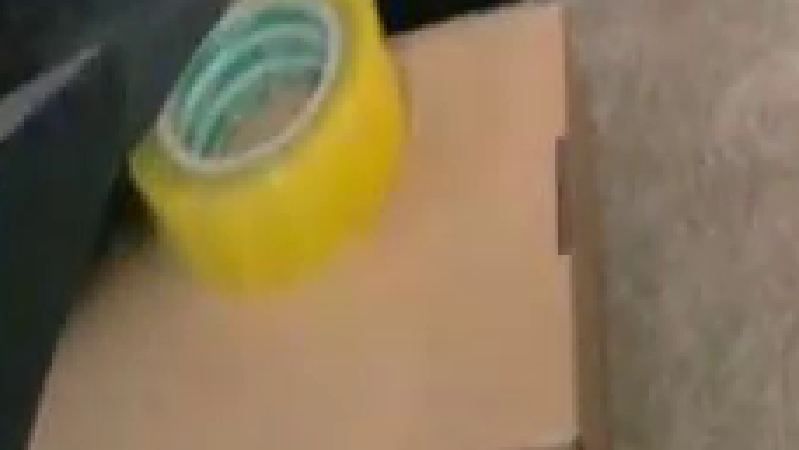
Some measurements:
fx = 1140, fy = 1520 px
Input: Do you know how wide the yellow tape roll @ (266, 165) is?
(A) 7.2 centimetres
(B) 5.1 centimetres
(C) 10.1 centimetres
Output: C
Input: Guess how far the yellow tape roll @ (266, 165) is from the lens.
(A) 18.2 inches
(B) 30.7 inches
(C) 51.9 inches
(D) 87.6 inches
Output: A
